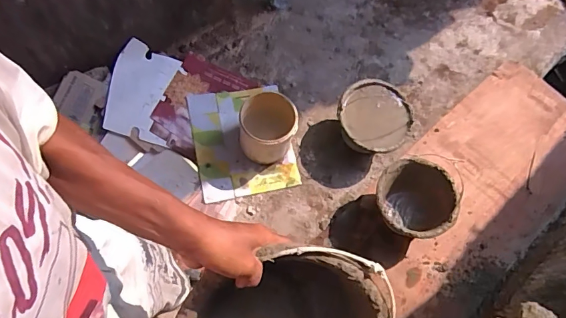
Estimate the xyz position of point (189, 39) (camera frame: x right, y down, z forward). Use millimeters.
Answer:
(-336, -432, 1565)

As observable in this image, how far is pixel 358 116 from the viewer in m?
1.397

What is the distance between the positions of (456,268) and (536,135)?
1.864ft

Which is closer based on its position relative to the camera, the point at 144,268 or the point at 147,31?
the point at 144,268

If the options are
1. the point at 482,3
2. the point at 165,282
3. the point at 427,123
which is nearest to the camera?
the point at 165,282

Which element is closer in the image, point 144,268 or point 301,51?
point 144,268

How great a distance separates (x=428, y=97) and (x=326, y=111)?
386 millimetres

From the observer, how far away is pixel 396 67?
5.442 ft

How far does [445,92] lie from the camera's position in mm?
1609

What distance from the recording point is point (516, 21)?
1740mm

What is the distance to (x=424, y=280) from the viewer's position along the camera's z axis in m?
1.315

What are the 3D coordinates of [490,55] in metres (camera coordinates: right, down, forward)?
(0.788, -0.392, 1.650)

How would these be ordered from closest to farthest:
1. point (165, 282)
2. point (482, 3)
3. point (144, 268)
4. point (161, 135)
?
point (144, 268)
point (165, 282)
point (161, 135)
point (482, 3)

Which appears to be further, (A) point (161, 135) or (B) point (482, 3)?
(B) point (482, 3)

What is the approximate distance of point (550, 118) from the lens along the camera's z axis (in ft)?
5.050

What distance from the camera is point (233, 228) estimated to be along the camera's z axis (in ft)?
1.484

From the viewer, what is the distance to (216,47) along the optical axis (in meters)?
1.604

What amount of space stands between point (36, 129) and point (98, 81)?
3.309ft

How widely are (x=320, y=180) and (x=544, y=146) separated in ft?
2.558

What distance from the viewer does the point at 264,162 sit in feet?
4.709

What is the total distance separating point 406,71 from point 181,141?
876 millimetres

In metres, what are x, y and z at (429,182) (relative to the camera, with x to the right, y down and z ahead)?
(0.477, 0.077, 1.413)

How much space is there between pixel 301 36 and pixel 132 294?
4.267 feet
